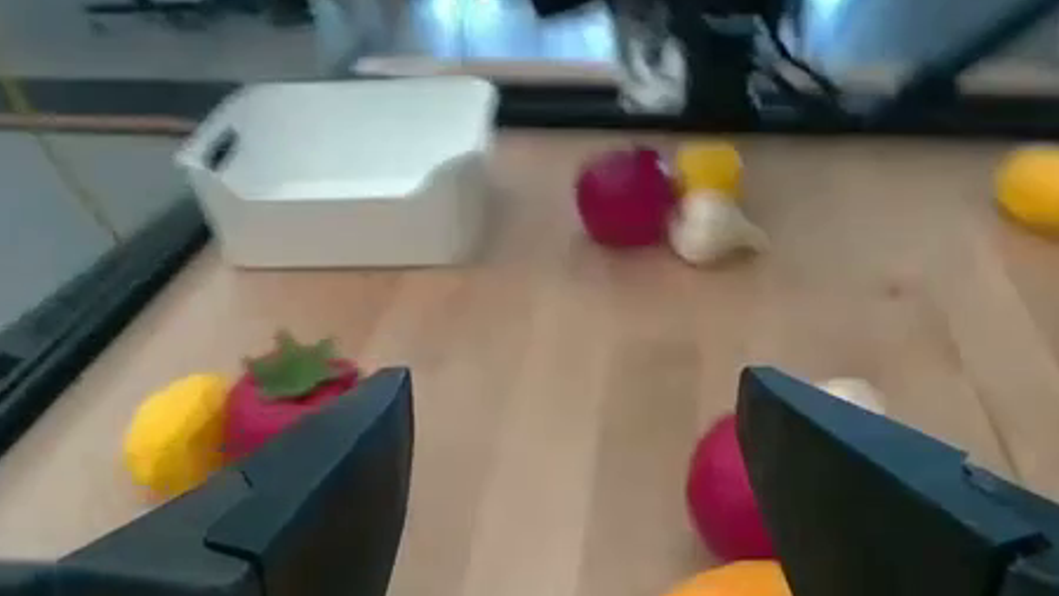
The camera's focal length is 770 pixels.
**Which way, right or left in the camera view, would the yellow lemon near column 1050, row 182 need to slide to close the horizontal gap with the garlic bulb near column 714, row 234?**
left

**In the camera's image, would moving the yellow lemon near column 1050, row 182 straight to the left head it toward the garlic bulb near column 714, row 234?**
yes

